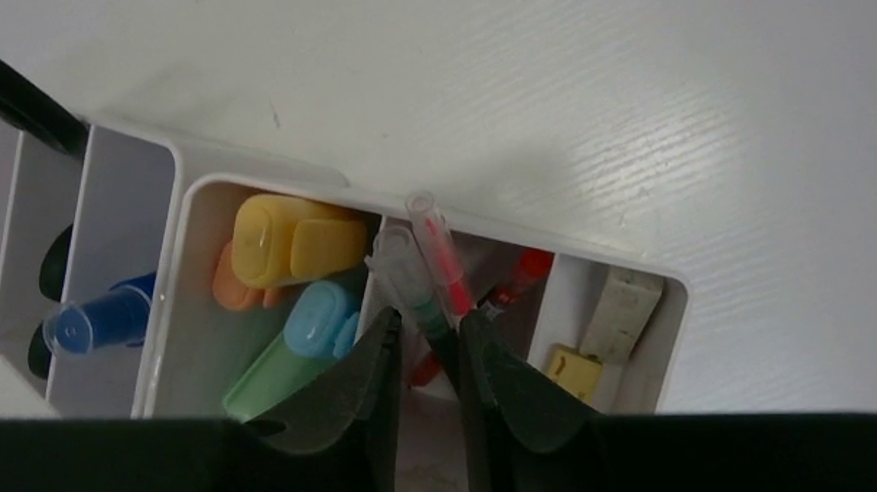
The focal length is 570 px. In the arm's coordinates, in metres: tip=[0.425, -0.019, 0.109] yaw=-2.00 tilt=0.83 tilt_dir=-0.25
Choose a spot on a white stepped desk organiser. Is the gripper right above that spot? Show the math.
White stepped desk organiser: pixel (152, 199)
Spot straight below the gripper: (448, 306)
Error right in the image ≈ -0.095 m
Error up in the image ≈ 0.035 m
Image right, in the arm's axes = (cos(yaw), sin(yaw)) = (cos(-2.00), sin(-2.00)) = (-0.416, -0.909)
Image up, in the arm's axes = (-sin(yaw), cos(yaw)) = (0.909, -0.416)
Move = error right × image right + error up × image up = -0.095 × (-0.416, -0.909) + 0.035 × (0.909, -0.416) = (0.071, 0.072) m
Goal = tip + move = (0.425, -0.019) + (0.071, 0.072) = (0.496, 0.053) m
Length of the move = √(0.071² + 0.072²) = 0.101 m
Lined up (within 0.02 m)? 0.101 ≥ 0.02, so no
